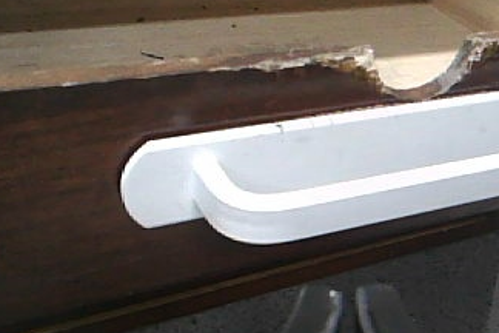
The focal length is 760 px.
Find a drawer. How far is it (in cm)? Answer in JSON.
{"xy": [45, 144], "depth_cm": 21.4}
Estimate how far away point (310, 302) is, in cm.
10.4
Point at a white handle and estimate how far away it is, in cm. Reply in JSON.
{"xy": [267, 185], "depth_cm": 24.1}
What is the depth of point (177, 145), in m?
0.228
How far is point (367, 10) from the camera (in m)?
0.510
